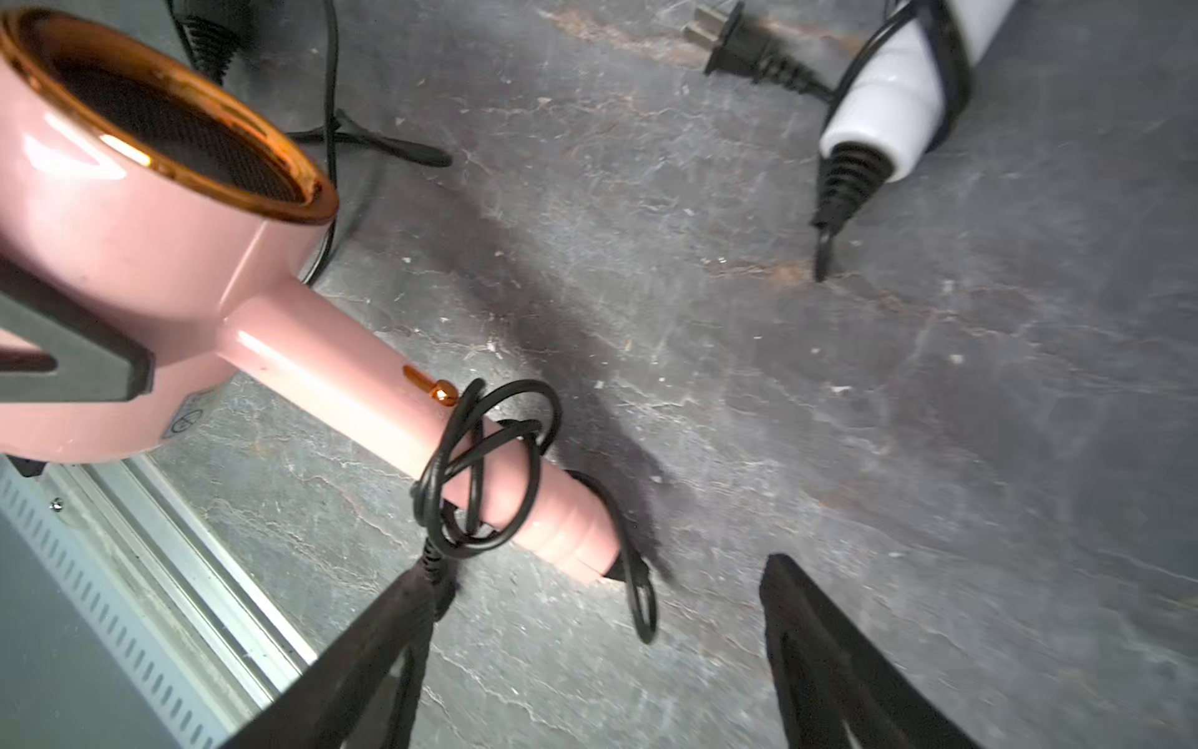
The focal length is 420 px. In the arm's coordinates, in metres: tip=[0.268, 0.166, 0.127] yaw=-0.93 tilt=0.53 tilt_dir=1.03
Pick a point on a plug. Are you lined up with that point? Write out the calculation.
Plug: pixel (746, 55)
Going straight down, the gripper lands at: (644, 476)
Offset right in the image ≈ 0.047 m
Offset up in the image ≈ 0.181 m
Image right, in the arm's axes = (cos(yaw), sin(yaw)) = (cos(-0.93), sin(-0.93)) = (0.598, -0.802)
Image up, in the arm's axes = (-sin(yaw), cos(yaw)) = (0.802, 0.598)
Move = offset right × image right + offset up × image up = 0.047 × (0.598, -0.802) + 0.181 × (0.802, 0.598) = (0.173, 0.071) m
Target = tip + move = (0.268, 0.166) + (0.173, 0.071) = (0.441, 0.237) m
Length of the move = √(0.173² + 0.071²) = 0.187 m
Lined up (within 0.02 m)? 0.187 ≥ 0.02, so no
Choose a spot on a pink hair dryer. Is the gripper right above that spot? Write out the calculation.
Pink hair dryer: pixel (168, 209)
Going straight down, the gripper lands at: (644, 476)
Offset right in the image ≈ -0.105 m
Offset up in the image ≈ 0.085 m
Image right, in the arm's axes = (cos(yaw), sin(yaw)) = (cos(-0.93), sin(-0.93)) = (0.598, -0.802)
Image up, in the arm's axes = (-sin(yaw), cos(yaw)) = (0.802, 0.598)
Move = offset right × image right + offset up × image up = -0.105 × (0.598, -0.802) + 0.085 × (0.802, 0.598) = (0.005, 0.135) m
Target = tip + move = (0.268, 0.166) + (0.005, 0.135) = (0.273, 0.301) m
Length of the move = √(0.005² + 0.135²) = 0.135 m
Lined up (within 0.02 m)? 0.135 ≥ 0.02, so no
